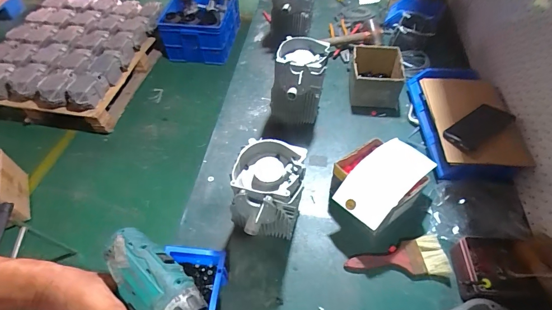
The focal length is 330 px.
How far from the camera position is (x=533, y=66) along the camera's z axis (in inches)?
29.72

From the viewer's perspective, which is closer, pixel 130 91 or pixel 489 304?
pixel 489 304

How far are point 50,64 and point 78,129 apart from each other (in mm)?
399

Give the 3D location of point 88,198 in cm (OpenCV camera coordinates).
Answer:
(-100.8, 23.7, 175.4)

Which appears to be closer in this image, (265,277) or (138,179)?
(265,277)

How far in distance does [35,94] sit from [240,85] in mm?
1412

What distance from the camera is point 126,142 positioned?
70.59 inches

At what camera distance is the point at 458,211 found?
2.371 ft

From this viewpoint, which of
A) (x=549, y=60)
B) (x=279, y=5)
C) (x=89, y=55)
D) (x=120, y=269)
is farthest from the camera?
(x=89, y=55)

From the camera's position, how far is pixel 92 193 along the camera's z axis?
1.76m

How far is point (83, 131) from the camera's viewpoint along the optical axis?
185.8 cm

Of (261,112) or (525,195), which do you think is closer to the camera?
(525,195)

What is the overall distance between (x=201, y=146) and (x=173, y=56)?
0.85m

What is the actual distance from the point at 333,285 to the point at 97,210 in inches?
59.97

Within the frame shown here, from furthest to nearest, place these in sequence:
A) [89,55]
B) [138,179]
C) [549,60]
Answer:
[89,55], [138,179], [549,60]

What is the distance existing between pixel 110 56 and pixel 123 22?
399 mm

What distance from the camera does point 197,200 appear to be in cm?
74.2

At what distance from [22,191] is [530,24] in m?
1.99

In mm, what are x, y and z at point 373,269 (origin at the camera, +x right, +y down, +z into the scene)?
(192, 226, 644)

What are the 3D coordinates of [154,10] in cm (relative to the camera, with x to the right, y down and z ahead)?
(-79.8, -94.9, 213.7)

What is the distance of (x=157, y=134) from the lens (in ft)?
6.03

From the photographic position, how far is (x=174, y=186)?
175.2 centimetres

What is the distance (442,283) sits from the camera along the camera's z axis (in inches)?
25.07
